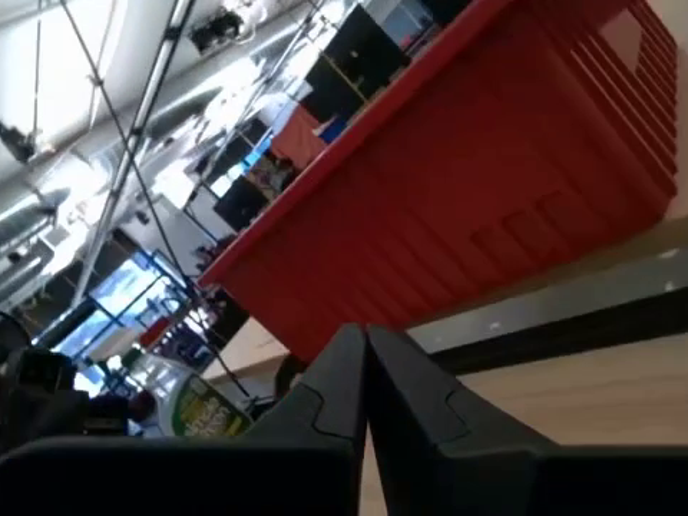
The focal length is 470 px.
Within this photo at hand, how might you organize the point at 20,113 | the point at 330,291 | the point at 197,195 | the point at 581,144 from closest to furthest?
1. the point at 581,144
2. the point at 330,291
3. the point at 20,113
4. the point at 197,195

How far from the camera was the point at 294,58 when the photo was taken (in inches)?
216.78

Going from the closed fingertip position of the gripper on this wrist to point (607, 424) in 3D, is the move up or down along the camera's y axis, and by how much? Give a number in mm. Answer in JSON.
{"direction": "down", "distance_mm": 84}

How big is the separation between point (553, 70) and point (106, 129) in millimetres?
5701

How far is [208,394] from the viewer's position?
2.305 feet

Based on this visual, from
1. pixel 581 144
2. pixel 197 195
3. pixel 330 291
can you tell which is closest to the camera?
pixel 581 144

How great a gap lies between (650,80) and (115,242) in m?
5.612

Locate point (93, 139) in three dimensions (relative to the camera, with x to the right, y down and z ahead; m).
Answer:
(-2.781, -1.313, 5.028)

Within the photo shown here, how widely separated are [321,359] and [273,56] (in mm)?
6043

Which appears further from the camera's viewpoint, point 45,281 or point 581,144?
point 45,281

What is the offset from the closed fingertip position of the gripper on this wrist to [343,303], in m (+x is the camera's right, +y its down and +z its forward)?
(-0.007, 0.034, 0.439)

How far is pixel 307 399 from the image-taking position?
6.8cm

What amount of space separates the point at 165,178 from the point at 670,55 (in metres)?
5.422

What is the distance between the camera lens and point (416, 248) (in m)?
0.442

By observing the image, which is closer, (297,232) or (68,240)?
(297,232)

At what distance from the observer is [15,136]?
13.607 ft

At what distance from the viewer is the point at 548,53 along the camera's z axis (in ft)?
0.992

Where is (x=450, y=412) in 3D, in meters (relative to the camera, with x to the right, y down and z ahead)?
(0.015, 0.022, 0.066)

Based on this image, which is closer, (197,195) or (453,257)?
(453,257)

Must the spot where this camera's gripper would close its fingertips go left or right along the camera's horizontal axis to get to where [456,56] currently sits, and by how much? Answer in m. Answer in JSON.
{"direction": "right", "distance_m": 0.069}

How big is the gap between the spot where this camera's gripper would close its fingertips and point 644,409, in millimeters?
255

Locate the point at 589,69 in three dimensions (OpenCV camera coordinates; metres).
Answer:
(0.172, -0.133, 0.335)

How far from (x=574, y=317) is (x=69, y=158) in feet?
18.561

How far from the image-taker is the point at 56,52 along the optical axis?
12.698 ft

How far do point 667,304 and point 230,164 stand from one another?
17.684 feet

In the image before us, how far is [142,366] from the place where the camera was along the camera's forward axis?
2.217 feet

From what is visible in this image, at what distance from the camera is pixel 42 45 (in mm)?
3697
